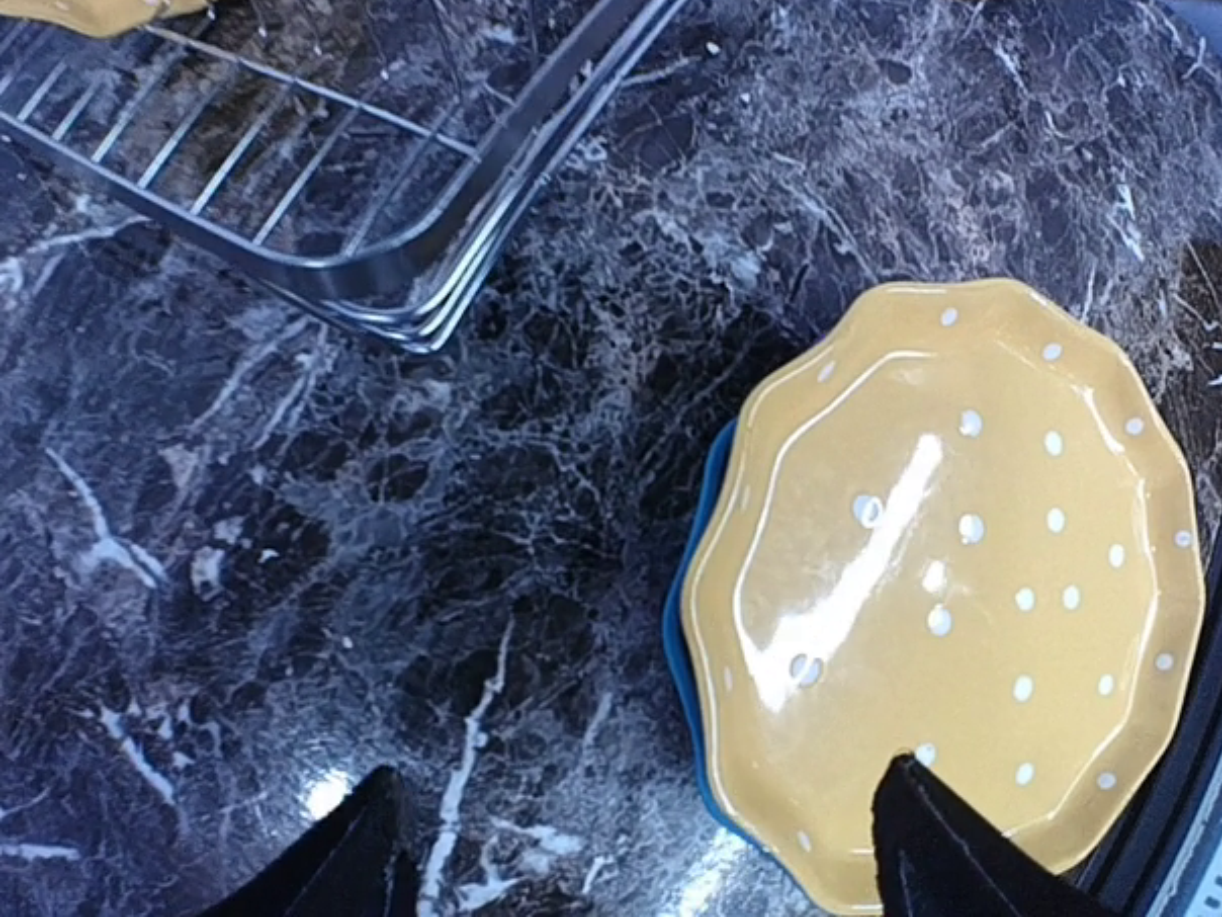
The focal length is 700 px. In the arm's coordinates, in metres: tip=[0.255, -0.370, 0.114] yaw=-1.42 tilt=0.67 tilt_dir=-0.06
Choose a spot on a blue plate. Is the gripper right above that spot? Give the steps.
Blue plate: pixel (676, 658)
Going straight down, the gripper lands at: (587, 701)
Error right in the image ≈ 0.021 m
Error up in the image ≈ 0.015 m
Image right, in the arm's axes = (cos(yaw), sin(yaw)) = (cos(-1.42), sin(-1.42)) = (0.150, -0.989)
Image up, in the arm's axes = (-sin(yaw), cos(yaw)) = (0.989, 0.150)
Move = error right * image right + error up * image up = 0.021 * (0.150, -0.989) + 0.015 * (0.989, 0.150) = (0.018, -0.019) m
Goal = tip + move = (0.255, -0.370) + (0.018, -0.019) = (0.273, -0.389) m
Distance to move = sqrt(0.018^2 + (-0.019)^2) = 0.026 m
Lined up (within 0.02 m)? 0.026 >= 0.02, so no
